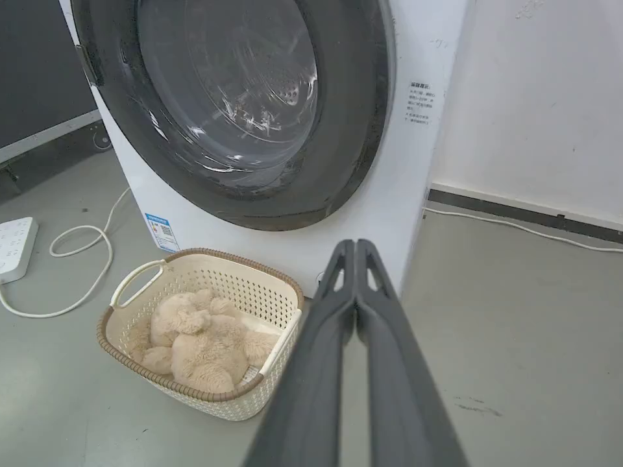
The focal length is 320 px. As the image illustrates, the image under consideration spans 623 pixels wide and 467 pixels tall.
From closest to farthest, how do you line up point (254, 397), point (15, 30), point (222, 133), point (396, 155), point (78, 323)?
point (396, 155)
point (254, 397)
point (222, 133)
point (78, 323)
point (15, 30)

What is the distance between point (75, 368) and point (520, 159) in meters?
1.14

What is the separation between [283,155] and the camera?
20.08 inches

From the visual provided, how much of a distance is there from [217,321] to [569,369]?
0.69m

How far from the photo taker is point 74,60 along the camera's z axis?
1130 mm

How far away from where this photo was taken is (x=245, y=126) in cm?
56.1

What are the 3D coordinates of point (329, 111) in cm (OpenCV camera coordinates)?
(2.2, -14.8, 38.4)

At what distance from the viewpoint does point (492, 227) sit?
923 millimetres

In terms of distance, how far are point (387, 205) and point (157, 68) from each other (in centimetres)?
42.3

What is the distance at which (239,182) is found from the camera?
53.5 centimetres

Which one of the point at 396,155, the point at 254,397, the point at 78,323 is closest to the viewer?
the point at 396,155

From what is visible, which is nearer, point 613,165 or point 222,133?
point 222,133

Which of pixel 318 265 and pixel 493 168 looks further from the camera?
pixel 493 168

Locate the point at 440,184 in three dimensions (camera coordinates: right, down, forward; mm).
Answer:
(410, -158, 980)

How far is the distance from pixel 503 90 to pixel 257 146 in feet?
2.13

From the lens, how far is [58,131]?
115.0cm

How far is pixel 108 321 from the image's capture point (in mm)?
538

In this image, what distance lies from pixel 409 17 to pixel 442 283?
61.1cm

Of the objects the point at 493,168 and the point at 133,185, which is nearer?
the point at 133,185

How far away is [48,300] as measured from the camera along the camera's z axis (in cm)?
77.2

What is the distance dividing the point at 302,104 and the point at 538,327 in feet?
2.22

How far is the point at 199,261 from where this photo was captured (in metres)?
0.66

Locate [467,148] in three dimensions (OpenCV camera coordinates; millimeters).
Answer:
(452, -247, 880)
